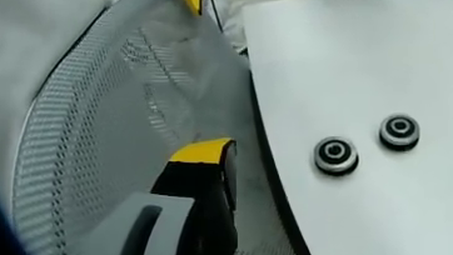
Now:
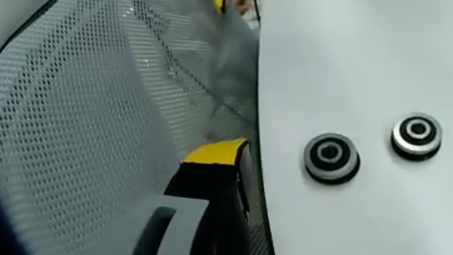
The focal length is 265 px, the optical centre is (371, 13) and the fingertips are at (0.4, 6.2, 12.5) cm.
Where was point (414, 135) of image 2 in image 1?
[398, 130]
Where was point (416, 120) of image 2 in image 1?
[398, 119]
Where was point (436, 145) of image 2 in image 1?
[415, 137]
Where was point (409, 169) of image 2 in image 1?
[397, 158]
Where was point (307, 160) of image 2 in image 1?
[316, 158]
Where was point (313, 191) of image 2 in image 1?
[324, 183]
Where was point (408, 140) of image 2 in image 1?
[393, 135]
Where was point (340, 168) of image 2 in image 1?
[344, 161]
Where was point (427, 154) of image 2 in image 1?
[409, 145]
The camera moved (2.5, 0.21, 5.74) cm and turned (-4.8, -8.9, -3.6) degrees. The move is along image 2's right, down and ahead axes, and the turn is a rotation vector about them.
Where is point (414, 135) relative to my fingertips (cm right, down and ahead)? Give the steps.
In image 1: (398, 130)
Lens distortion: large, but it mostly cancels out here
Corrected for the turn = (398, 130) rotated by (4.8, 8.9, 3.6) degrees = (432, 110)
Parallax in y = 110 - 135 = -25 px
Pixels from centre = 110 - 13 = 97 px
Depth = (focal length * move down - pixels from centre * move ahead) / parallax = (265 * 0.21 - 97 * 5.74) / (-25) = (55.65 - 556.78) / (-25) = -501.13 / (-25) = 20.0 cm
Right of the camera ~ 3.6 cm
Down from the camera ~ 10.1 cm
Offset = (right, down, depth) - fingertips = (3.6, 10.1, 20.0) - (0.4, 6.2, 12.5) = (3.2, 3.9, 7.5) cm
Between the fingers? no
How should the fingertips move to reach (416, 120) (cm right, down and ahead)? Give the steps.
In image 1: (398, 119)
Lens distortion: small
Corrected for the turn = (398, 119) rotated by (4.8, 8.9, 3.6) degrees = (433, 99)
Parallax in y = 99 - 120 = -21 px
Pixels from centre = 99 - 13 = 86 px
Depth = (focal length * move down - pixels from centre * move ahead) / parallax = (265 * 0.21 - 86 * 5.74) / (-21) = (55.65 - 493.64) / (-21) = -437.99 / (-21) = 20.9 cm
Right of the camera ~ 3.8 cm
Down from the camera ~ 9.1 cm
Offset = (right, down, depth) - fingertips = (3.8, 9.1, 20.9) - (0.4, 6.2, 12.5) = (3.4, 2.9, 8.4) cm
Between the fingers? no
